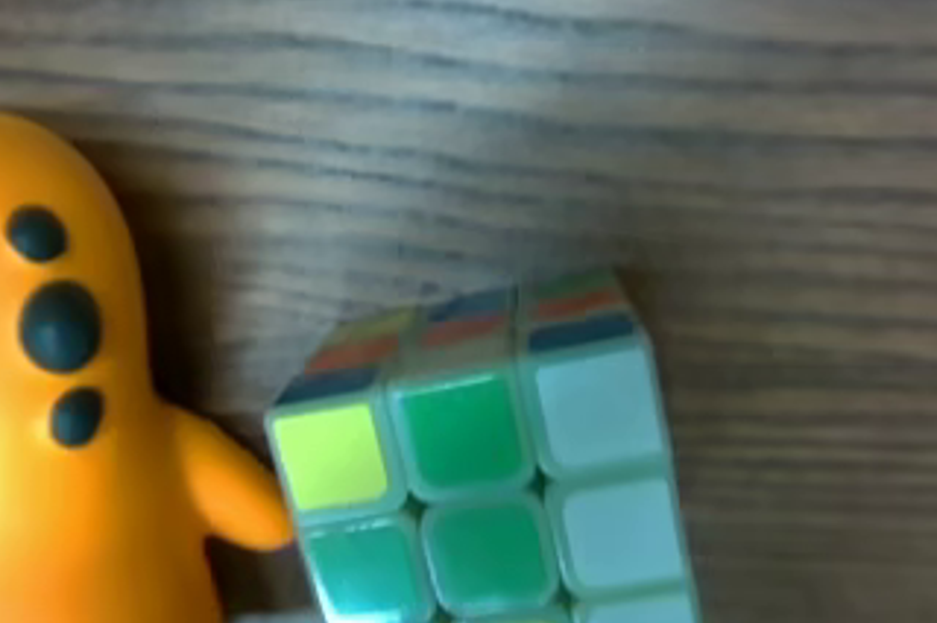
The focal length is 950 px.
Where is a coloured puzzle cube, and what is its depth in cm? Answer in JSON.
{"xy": [467, 419], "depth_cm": 13.3}
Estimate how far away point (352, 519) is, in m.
0.139
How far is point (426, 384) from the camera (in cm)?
13.3
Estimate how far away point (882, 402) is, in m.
0.179
